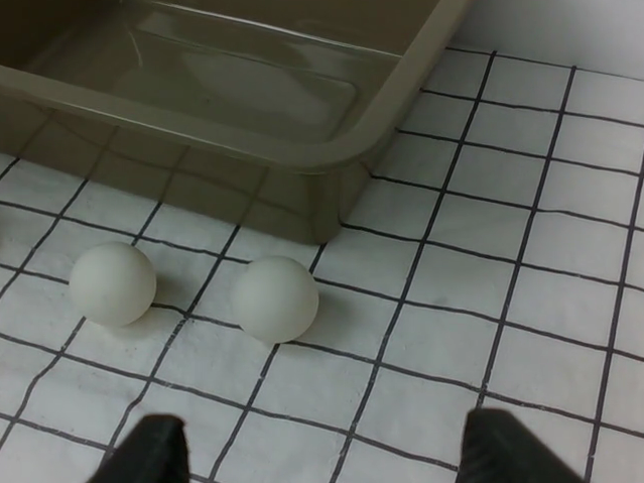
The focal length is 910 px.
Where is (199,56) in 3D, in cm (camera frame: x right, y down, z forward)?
(-7.8, -11.7, 57.8)

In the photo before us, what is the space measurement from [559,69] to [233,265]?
0.785 feet

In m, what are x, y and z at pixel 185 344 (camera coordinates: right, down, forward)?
(-0.064, 0.048, 0.426)

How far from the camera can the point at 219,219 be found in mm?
478

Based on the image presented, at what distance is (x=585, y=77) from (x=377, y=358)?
239 millimetres

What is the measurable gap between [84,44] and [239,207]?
21.0 centimetres

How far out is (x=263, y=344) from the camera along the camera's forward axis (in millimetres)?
425

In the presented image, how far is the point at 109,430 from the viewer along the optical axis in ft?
1.30

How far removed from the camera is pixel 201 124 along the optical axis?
39.6 cm

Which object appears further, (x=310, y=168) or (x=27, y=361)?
(x=27, y=361)

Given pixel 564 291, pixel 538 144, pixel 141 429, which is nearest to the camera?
pixel 141 429

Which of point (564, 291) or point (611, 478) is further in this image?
point (564, 291)

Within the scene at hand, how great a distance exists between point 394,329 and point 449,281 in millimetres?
40

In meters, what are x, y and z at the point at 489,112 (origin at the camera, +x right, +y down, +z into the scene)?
(0.096, -0.074, 0.531)

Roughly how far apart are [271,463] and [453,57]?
0.966ft

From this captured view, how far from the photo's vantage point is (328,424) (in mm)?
394

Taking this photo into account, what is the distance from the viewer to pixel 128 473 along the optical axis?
0.10 m

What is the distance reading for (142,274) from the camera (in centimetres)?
42.0

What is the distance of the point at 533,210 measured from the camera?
1.560ft

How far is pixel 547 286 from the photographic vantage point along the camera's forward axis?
44.1 cm

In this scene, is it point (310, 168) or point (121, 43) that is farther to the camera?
point (121, 43)

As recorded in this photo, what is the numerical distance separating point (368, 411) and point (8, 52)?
0.33m

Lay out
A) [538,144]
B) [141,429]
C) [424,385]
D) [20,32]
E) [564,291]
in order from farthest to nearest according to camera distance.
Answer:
1. [20,32]
2. [538,144]
3. [564,291]
4. [424,385]
5. [141,429]
